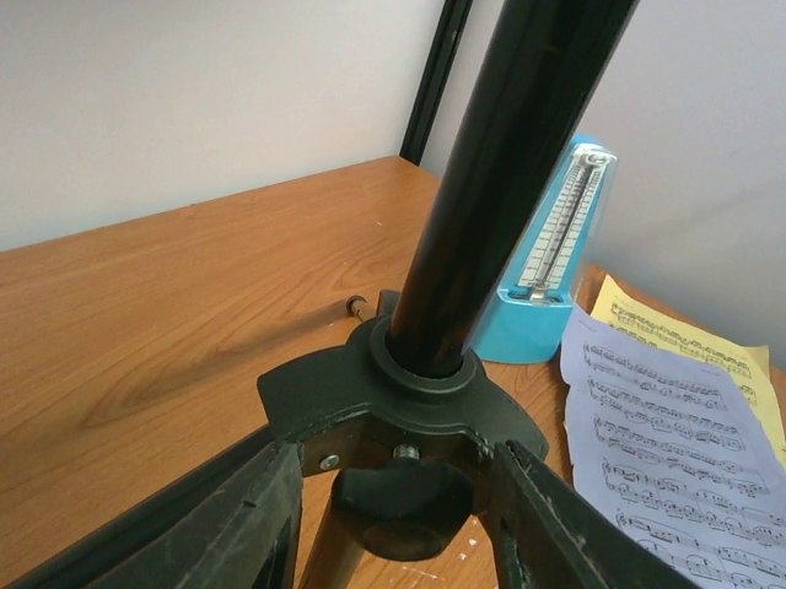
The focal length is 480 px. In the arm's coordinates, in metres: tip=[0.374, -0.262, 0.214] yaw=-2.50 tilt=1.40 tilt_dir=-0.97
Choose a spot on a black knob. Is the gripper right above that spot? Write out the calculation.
Black knob: pixel (402, 509)
Going straight down, the gripper lands at: (395, 471)
Offset right in the picture: about 0.001 m
Offset up in the picture: about -0.008 m
Picture right, in the arm's axes = (cos(yaw), sin(yaw)) = (cos(-2.50), sin(-2.50)) = (-0.801, -0.598)
Picture up, in the arm's axes = (-sin(yaw), cos(yaw)) = (0.598, -0.801)
Move = offset right * picture right + offset up * picture up = 0.001 * (-0.801, -0.598) + (-0.008) * (0.598, -0.801) = (-0.006, 0.006) m
Goal = tip + move = (0.374, -0.262) + (-0.006, 0.006) = (0.368, -0.256) m
Length of the move = sqrt((-0.006)^2 + 0.006^2) = 0.008 m
Lined up (within 0.02 m)? 0.008 < 0.02, so yes
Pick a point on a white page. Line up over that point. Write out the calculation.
White page: pixel (672, 457)
Going straight down, the gripper lands at: (395, 471)
Offset right in the picture: about 0.296 m
Offset up in the picture: about 0.199 m
Picture right, in the arm's axes = (cos(yaw), sin(yaw)) = (cos(-2.50), sin(-2.50)) = (-0.801, -0.598)
Picture up, in the arm's axes = (-sin(yaw), cos(yaw)) = (0.598, -0.801)
Move = offset right * picture right + offset up * picture up = 0.296 * (-0.801, -0.598) + 0.199 * (0.598, -0.801) = (-0.118, -0.336) m
Goal = tip + move = (0.374, -0.262) + (-0.118, -0.336) = (0.256, -0.598) m
Length of the move = sqrt((-0.118)^2 + (-0.336)^2) = 0.356 m
Lined up before the move (within 0.02 m)? 0.356 >= 0.02, so no
